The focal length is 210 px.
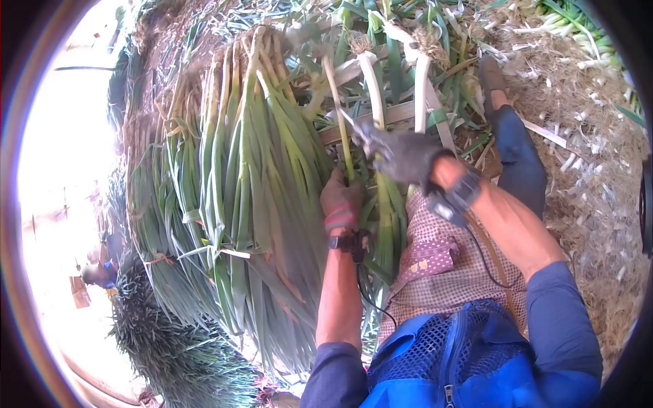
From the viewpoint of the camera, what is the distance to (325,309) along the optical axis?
31.9 cm

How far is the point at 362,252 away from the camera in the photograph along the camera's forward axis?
1.358 ft

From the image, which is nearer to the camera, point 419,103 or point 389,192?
point 419,103

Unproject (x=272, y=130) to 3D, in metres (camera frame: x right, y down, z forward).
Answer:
(-0.148, -0.166, 0.413)

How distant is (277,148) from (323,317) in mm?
344

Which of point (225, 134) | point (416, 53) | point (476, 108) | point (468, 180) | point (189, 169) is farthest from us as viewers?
point (476, 108)

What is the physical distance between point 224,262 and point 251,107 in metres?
0.324

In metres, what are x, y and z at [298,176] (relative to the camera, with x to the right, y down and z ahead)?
(-0.085, -0.062, 0.415)

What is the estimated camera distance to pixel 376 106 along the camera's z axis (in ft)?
1.362

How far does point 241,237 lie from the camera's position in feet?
1.127

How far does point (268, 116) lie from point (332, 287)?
377mm

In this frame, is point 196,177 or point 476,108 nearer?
point 196,177

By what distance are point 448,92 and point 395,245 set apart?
1.843 ft

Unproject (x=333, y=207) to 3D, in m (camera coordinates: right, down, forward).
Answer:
(-0.013, 0.001, 0.392)

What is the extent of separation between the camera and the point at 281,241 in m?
0.423

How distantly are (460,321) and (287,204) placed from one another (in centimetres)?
38.0

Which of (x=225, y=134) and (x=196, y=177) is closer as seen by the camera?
(x=225, y=134)

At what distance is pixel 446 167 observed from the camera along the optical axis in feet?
0.817

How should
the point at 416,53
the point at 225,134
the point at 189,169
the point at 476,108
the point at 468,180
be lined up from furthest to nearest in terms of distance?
the point at 476,108 > the point at 189,169 > the point at 225,134 > the point at 416,53 > the point at 468,180

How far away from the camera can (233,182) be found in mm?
359

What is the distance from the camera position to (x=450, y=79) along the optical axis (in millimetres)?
560

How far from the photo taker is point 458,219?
0.277 metres

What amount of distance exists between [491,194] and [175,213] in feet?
2.493
